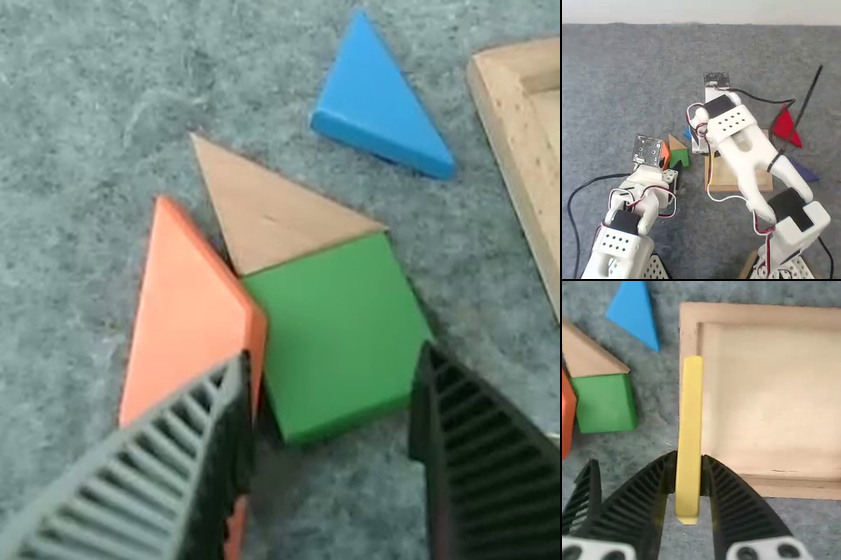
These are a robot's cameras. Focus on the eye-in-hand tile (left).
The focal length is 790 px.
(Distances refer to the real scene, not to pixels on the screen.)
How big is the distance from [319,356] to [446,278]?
36 mm

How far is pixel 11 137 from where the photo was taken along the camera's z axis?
0.579 feet

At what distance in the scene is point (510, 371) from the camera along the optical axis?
0.162 metres

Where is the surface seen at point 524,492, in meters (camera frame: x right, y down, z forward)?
(0.031, 0.027, 0.102)

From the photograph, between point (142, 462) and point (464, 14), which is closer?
point (142, 462)

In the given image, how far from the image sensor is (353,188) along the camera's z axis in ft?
0.572

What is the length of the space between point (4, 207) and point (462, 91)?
4.08 inches

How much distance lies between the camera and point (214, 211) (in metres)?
0.169

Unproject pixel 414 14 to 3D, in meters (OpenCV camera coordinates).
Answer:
(0.031, -0.062, 0.184)

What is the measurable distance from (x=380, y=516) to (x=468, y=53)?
0.105 m

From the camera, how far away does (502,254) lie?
0.556 ft

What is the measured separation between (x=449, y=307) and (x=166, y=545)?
93 mm

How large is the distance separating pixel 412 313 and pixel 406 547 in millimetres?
44

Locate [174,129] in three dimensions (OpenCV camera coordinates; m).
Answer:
(-0.024, -0.033, 0.178)

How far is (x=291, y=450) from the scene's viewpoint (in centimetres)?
15.5

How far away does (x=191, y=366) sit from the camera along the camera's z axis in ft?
0.478

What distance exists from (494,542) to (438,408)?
0.027 m

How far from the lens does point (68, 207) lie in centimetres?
17.2

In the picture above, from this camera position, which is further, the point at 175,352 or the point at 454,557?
the point at 175,352

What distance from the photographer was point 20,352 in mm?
162
